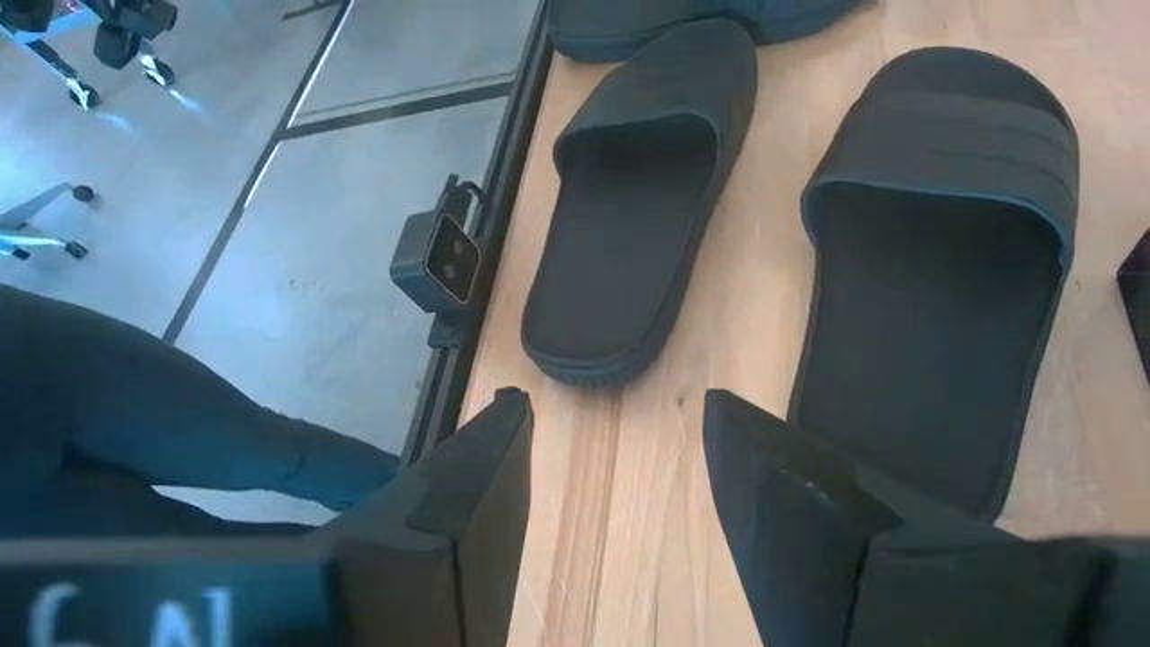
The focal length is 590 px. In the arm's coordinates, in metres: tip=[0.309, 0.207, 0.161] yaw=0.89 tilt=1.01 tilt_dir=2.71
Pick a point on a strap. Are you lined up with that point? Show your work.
Strap: at (928, 142)
Spot straight below the gripper: (748, 587)
Gap right in the picture ≈ 0.111 m
Gap up in the picture ≈ 0.158 m
Picture right, in the arm's axes = (cos(yaw), sin(yaw)) = (cos(0.89), sin(0.89)) = (0.629, 0.777)
Picture up, in the arm's axes = (-sin(yaw), cos(yaw)) = (-0.777, 0.629)
Move = gap right × picture right + gap up × picture up = 0.111 × (0.629, 0.777) + 0.158 × (-0.777, 0.629) = (-0.053, 0.186) m
Target = tip + move = (0.309, 0.207) + (-0.053, 0.186) = (0.256, 0.393) m
Distance to move = √((-0.053)² + 0.186²) = 0.193 m
Lined up (within 0.02 m)? 0.193 ≥ 0.02, so no
